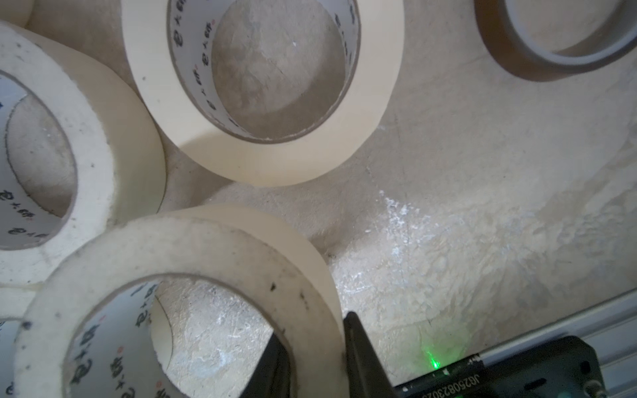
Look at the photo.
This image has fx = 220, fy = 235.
What's the 3D distance the spot at pixel <565, 93> to the spot at pixel <363, 377>?
The straight-line distance between the spot at pixel <565, 93> and the spot at pixel <363, 377> is 18.3 centimetres.
does the spot at pixel <363, 377> sit closer to the lens than the spot at pixel <399, 310> does
Yes or no?
Yes.
Of the spot at pixel <310, 309> and the spot at pixel <565, 93>, is the latter farther from the camera? Yes or no?
Yes.
